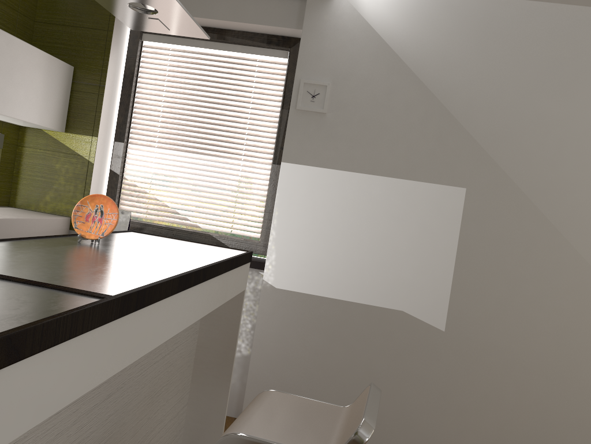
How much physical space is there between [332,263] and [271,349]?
0.64 m

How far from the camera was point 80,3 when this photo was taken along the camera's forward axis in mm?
3358

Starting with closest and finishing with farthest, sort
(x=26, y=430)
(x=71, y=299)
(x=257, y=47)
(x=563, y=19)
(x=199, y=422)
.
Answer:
(x=26, y=430) → (x=71, y=299) → (x=199, y=422) → (x=563, y=19) → (x=257, y=47)

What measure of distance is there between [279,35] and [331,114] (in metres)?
0.73

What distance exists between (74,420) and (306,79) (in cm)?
225

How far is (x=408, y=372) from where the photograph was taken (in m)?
3.02

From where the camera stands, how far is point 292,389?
3.11m

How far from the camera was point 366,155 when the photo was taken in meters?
3.03

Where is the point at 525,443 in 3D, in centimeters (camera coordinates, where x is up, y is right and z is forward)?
(-127, 132, 294)

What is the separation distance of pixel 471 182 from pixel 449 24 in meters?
0.92

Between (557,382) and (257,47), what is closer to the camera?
(557,382)

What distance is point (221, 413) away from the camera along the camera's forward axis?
103 inches

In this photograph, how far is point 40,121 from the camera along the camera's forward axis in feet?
10.2

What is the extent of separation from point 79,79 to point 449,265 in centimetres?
263

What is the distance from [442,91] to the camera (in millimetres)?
2972

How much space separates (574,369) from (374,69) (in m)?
2.07

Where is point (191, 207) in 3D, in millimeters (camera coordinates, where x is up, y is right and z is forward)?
(97, -711, 3495)

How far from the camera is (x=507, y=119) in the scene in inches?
115

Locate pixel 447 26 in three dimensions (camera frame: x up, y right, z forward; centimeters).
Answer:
(113, 88, 296)

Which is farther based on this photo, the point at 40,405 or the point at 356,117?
the point at 356,117

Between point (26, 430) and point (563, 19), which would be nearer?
point (26, 430)

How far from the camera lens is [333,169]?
120 inches

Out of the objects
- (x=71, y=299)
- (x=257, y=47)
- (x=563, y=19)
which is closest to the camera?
(x=71, y=299)
